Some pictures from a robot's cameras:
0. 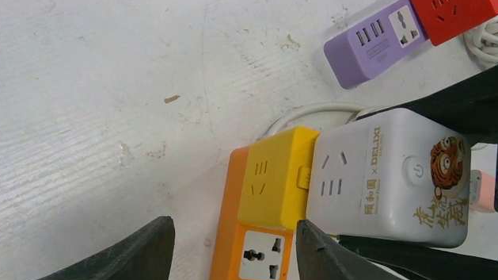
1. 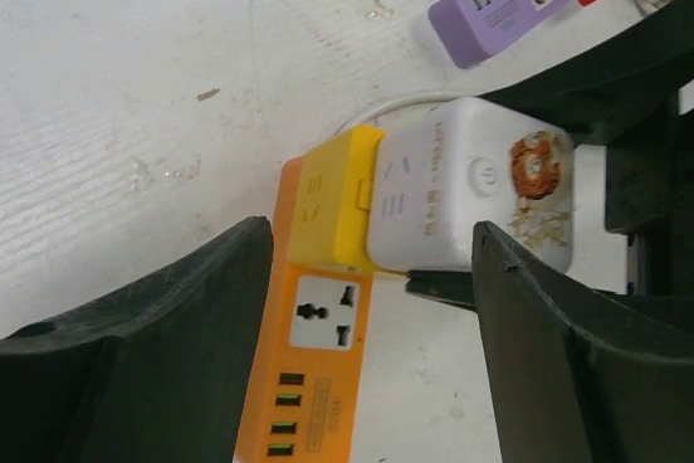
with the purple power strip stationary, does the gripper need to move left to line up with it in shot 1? No.
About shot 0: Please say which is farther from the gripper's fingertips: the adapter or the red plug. The red plug.
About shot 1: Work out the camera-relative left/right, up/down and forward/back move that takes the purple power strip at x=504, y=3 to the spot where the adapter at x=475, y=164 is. 0.049 metres to the left, then 0.108 metres down, then 0.185 metres back.
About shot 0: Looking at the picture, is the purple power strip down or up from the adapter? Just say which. Up.
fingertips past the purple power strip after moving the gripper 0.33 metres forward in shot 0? Yes.
